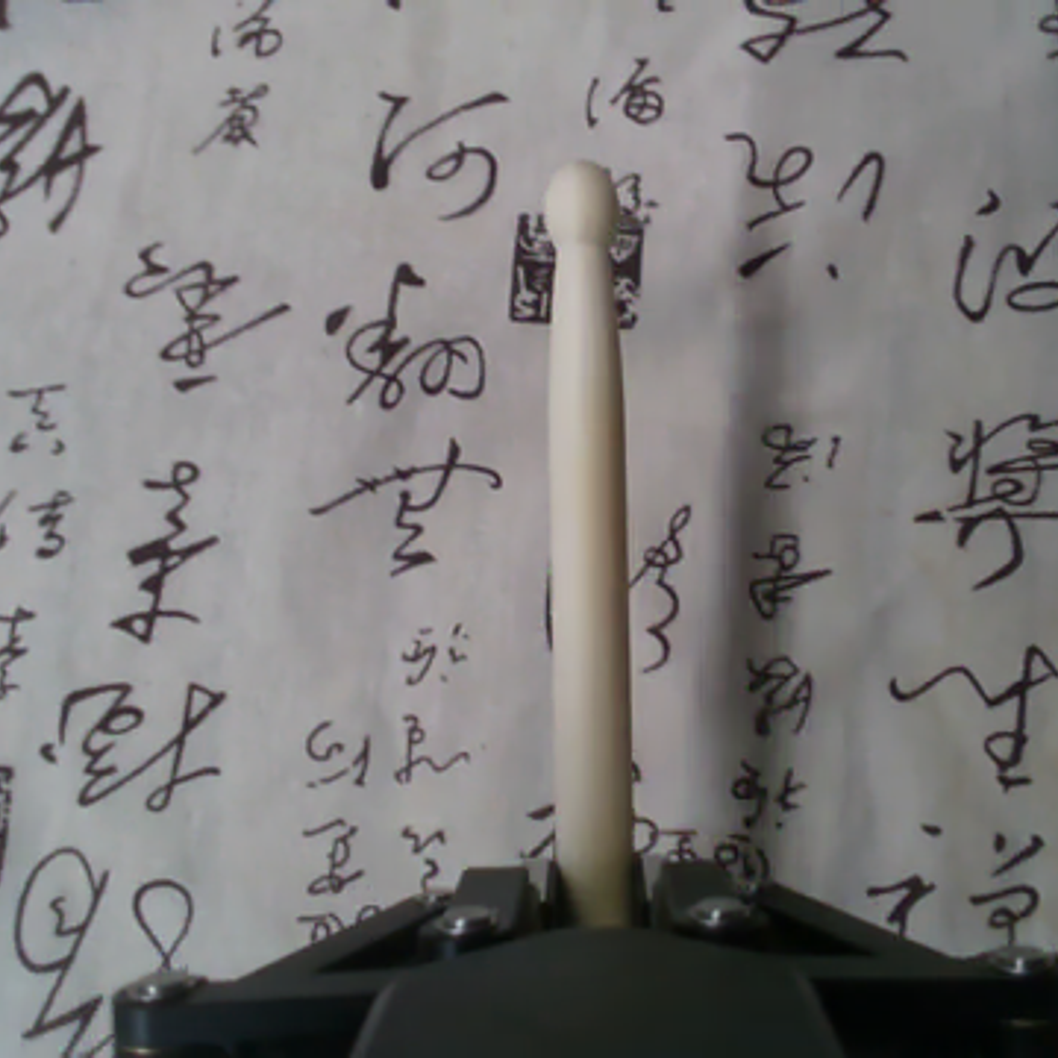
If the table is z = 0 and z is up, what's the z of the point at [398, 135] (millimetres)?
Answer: ~0 mm.
